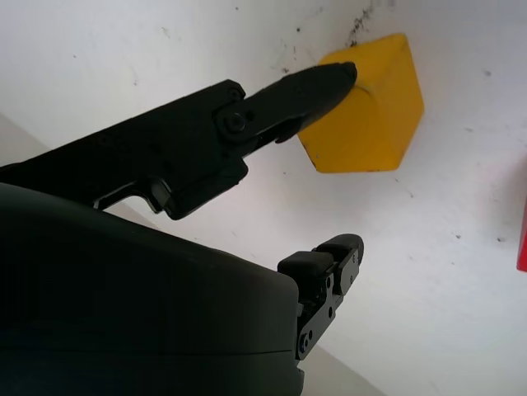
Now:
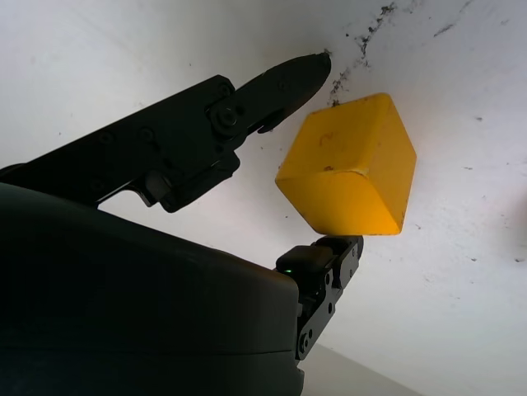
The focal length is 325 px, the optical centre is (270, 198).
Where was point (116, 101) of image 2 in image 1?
[141, 25]
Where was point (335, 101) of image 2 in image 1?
[353, 42]
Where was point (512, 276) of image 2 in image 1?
[492, 259]
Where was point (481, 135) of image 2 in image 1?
[486, 92]
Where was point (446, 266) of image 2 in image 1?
[431, 242]
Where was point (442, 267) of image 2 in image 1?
[427, 244]
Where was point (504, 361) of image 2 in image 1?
[468, 358]
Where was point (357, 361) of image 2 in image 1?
[327, 351]
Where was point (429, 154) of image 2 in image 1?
[434, 110]
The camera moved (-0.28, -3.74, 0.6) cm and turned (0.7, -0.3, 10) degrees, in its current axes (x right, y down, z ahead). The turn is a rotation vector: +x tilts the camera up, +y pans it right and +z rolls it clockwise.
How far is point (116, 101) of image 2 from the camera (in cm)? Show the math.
Match in image 1: (141, 25)
Lens distortion: small
Corrected for the turn = (141, 25) rotated by (-0.7, 0.3, -10) degrees = (116, 55)
Disparity in y = 55 - 101 = -46 px
Pixels from centre = 55 - 198 = -143 px
Depth = (focal length * move down - pixels from centre * move ahead) / disparity = (325 * (-3.74) - (-143) * 0.6) / (-46) = (-1215.5 - (-85.8)) / (-46) = -1129.7 / (-46) = 24.6 cm
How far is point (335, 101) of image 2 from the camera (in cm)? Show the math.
Match in image 1: (353, 42)
Lens distortion: small
Corrected for the turn = (353, 42) rotated by (-0.7, 0.3, -10) degrees = (326, 35)
Disparity in y = 35 - 101 = -66 px
Pixels from centre = 35 - 198 = -163 px
Depth = (focal length * move down - pixels from centre * move ahead) / disparity = (325 * (-3.74) - (-163) * 0.6) / (-66) = (-1215.5 - (-97.8)) / (-66) = -1117.7 / (-66) = 16.9 cm
